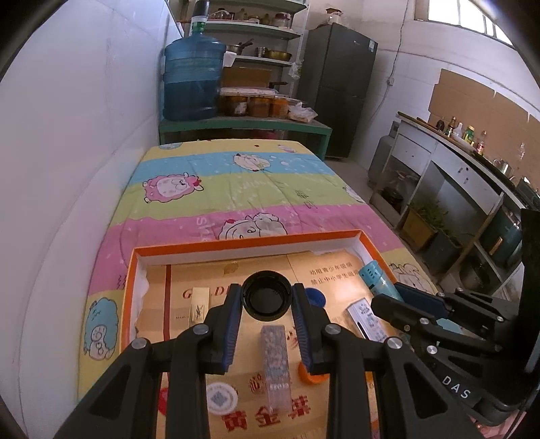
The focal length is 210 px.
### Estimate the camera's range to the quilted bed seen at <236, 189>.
36.8 cm

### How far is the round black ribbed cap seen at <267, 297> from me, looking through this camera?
12.2 cm

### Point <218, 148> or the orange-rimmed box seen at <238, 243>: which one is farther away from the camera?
point <218, 148>

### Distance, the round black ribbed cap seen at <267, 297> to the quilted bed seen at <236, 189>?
28.0 cm

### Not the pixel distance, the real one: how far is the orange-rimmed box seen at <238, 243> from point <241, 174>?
22.7 cm

